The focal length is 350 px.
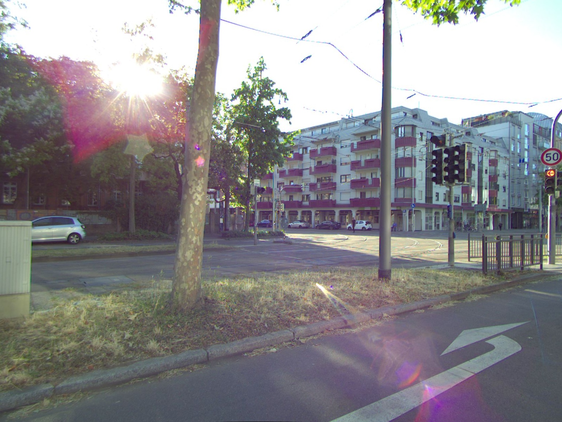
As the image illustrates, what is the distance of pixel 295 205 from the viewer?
64267mm

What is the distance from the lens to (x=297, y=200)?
62518 mm

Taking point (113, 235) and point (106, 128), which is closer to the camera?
point (106, 128)

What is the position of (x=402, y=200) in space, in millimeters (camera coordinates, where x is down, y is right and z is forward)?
(-1408, 16767, 49045)

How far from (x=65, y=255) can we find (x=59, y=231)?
8.46 metres

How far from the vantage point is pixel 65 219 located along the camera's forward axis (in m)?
18.9

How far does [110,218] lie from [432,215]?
4681 centimetres

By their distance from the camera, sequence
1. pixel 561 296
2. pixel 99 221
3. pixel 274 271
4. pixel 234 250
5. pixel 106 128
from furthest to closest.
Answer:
pixel 99 221, pixel 106 128, pixel 234 250, pixel 274 271, pixel 561 296

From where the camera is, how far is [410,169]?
49054 mm

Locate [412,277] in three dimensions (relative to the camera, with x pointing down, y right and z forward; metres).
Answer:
(1.32, 2.71, 7.29)

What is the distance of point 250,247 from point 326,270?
27.8 feet

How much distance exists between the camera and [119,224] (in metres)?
25.6

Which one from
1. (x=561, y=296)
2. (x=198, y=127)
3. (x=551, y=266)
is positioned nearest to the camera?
(x=198, y=127)

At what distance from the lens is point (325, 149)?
57530 millimetres

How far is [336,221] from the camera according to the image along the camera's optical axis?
184 feet

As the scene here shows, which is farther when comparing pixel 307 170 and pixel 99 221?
pixel 307 170

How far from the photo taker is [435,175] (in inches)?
438

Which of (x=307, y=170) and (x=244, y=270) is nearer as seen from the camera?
(x=244, y=270)

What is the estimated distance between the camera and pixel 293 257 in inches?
513

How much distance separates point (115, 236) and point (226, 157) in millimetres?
11162

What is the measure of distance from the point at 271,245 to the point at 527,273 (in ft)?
35.2

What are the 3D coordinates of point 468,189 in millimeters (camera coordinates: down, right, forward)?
(-3574, 31820, 61054)

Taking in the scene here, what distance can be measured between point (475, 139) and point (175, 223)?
236 ft
